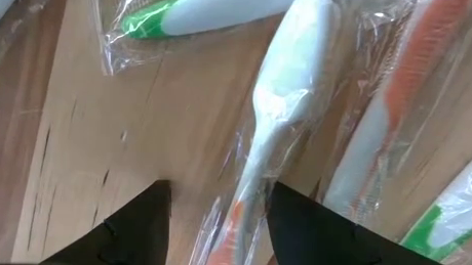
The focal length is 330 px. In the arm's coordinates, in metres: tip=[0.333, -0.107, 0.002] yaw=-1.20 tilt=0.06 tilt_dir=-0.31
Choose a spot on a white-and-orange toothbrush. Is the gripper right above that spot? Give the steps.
White-and-orange toothbrush: at (260, 148)
Where the gripper would land: (218, 200)
Error right in the image ≈ 0.008 m
Error up in the image ≈ 0.024 m
Image right, in the arm's axes = (cos(yaw), sin(yaw)) = (cos(-1.20), sin(-1.20)) = (0.362, -0.932)
Image up, in the arm's axes = (-sin(yaw), cos(yaw)) = (0.932, 0.362)
Move = error right · image right + error up · image up = 0.008 · (0.362, -0.932) + 0.024 · (0.932, 0.362) = (0.025, 0.001) m
Goal = tip + move = (0.333, -0.107) + (0.025, 0.001) = (0.358, -0.106) m
Length of the move = √(0.025² + 0.001²) = 0.025 m
Lined up (within 0.02 m)? 0.025 ≥ 0.02, so no
